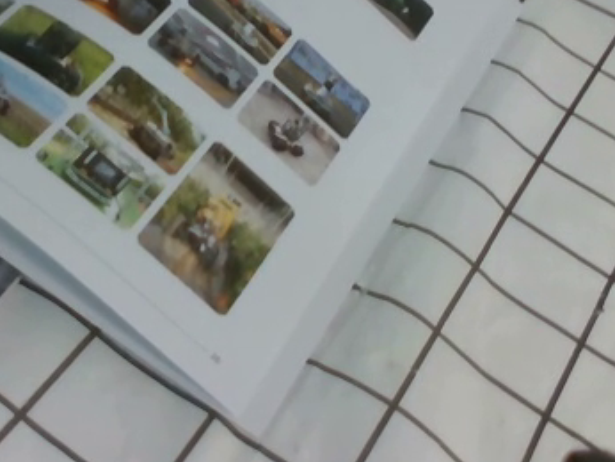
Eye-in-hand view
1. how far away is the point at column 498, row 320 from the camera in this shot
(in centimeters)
41.3
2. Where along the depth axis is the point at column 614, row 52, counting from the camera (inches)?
21.2
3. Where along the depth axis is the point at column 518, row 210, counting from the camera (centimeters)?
45.2
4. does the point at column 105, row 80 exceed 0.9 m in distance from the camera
no
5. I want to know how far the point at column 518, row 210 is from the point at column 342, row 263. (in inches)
3.6
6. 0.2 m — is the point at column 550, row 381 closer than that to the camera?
no
